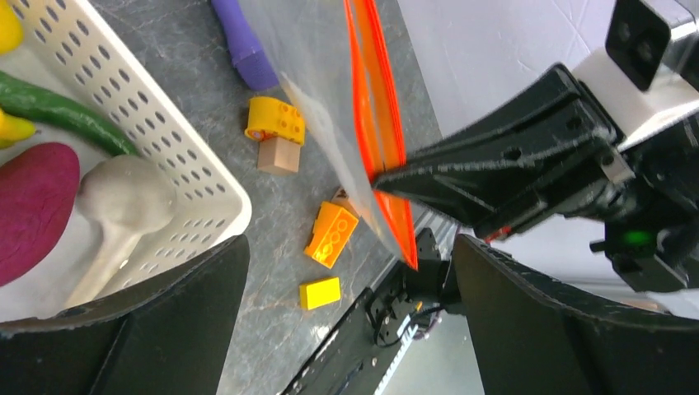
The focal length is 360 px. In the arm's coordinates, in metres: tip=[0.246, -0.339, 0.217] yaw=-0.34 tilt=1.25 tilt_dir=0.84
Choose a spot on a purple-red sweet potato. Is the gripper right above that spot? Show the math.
Purple-red sweet potato: at (39, 176)
Where the gripper would land: (160, 255)
Offset right in the picture ≈ -0.085 m
Offset up in the picture ≈ 0.041 m
Picture right, in the arm's axes = (cos(yaw), sin(yaw)) = (cos(-0.34), sin(-0.34)) = (0.943, -0.333)
Picture up, in the arm's axes = (-sin(yaw), cos(yaw)) = (0.333, 0.943)
Move = offset right * picture right + offset up * picture up = -0.085 * (0.943, -0.333) + 0.041 * (0.333, 0.943) = (-0.067, 0.067) m
New position = tip + move = (0.246, -0.339) + (-0.067, 0.067) = (0.179, -0.272) m
Distance to move = sqrt((-0.067)^2 + 0.067^2) = 0.095 m
Lined up (within 0.02 m)? 0.095 >= 0.02, so no
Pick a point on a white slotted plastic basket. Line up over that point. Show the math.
White slotted plastic basket: at (73, 58)
Where the gripper would land: (160, 255)
Offset right in the picture ≈ -0.078 m
Offset up in the picture ≈ 0.119 m
Picture right, in the arm's axes = (cos(yaw), sin(yaw)) = (cos(-0.34), sin(-0.34)) = (0.943, -0.333)
Picture up, in the arm's axes = (-sin(yaw), cos(yaw)) = (0.333, 0.943)
Move = offset right * picture right + offset up * picture up = -0.078 * (0.943, -0.333) + 0.119 * (0.333, 0.943) = (-0.034, 0.138) m
New position = tip + move = (0.246, -0.339) + (-0.034, 0.138) = (0.212, -0.201) m
Distance to move = sqrt((-0.034)^2 + 0.138^2) = 0.142 m
Lined up before the move (within 0.02 m)? 0.142 >= 0.02, so no
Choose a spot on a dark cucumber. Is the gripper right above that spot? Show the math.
Dark cucumber: at (30, 102)
Where the gripper would land: (160, 255)
Offset right in the picture ≈ -0.093 m
Offset up in the picture ≈ 0.088 m
Picture right, in the arm's axes = (cos(yaw), sin(yaw)) = (cos(-0.34), sin(-0.34)) = (0.943, -0.333)
Picture up, in the arm's axes = (-sin(yaw), cos(yaw)) = (0.333, 0.943)
Move = offset right * picture right + offset up * picture up = -0.093 * (0.943, -0.333) + 0.088 * (0.333, 0.943) = (-0.058, 0.114) m
New position = tip + move = (0.246, -0.339) + (-0.058, 0.114) = (0.188, -0.225) m
Distance to move = sqrt((-0.058)^2 + 0.114^2) = 0.128 m
Lined up (within 0.02 m)? 0.128 >= 0.02, so no
